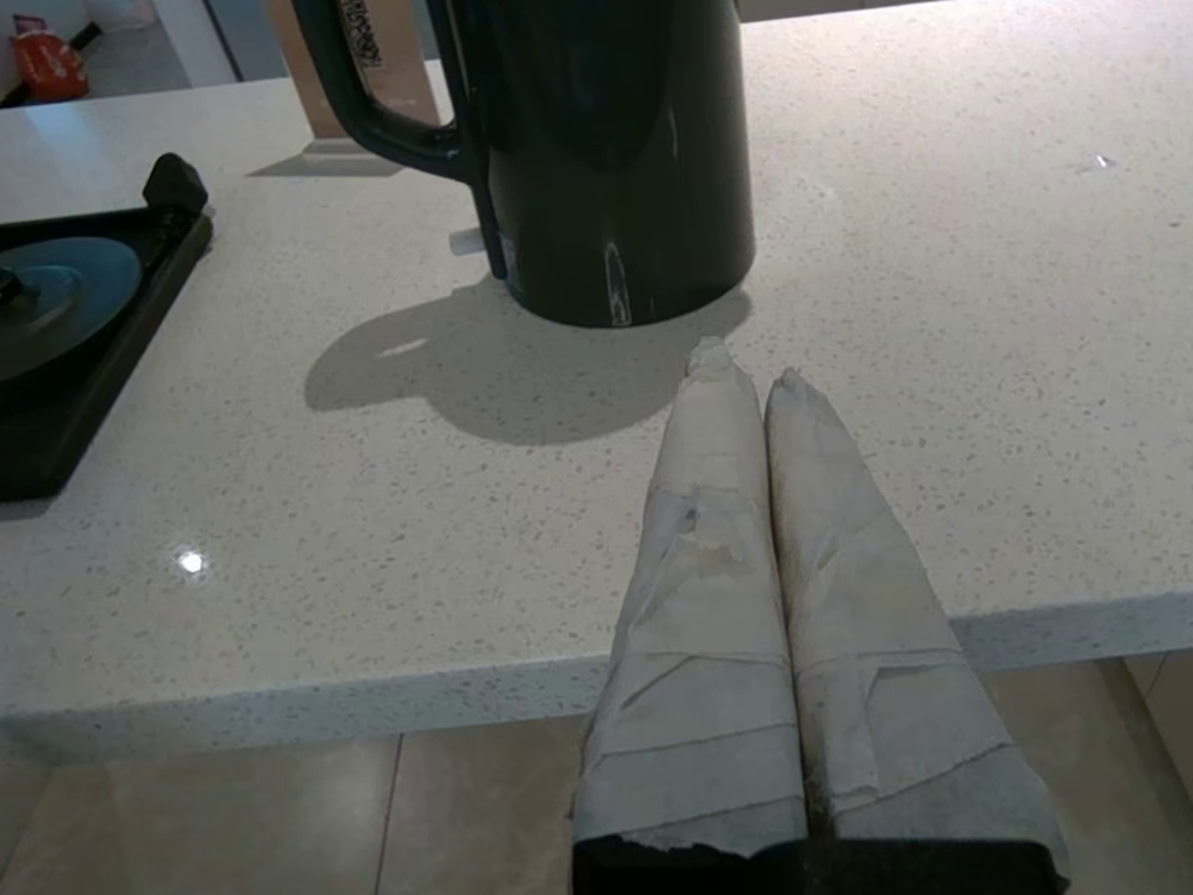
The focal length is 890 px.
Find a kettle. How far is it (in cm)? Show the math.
Position in the image: (611, 130)
Edge pixels: (361, 146), (748, 146)
Size in the image = 748 - 361 = 387 px
True size ≈ 18.1 cm
Depth = focal length × true size / size in the image = 890 × 18.1 / 387 = 41.6 cm
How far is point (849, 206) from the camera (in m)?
0.507
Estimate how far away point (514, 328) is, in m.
0.456
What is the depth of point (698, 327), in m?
0.441
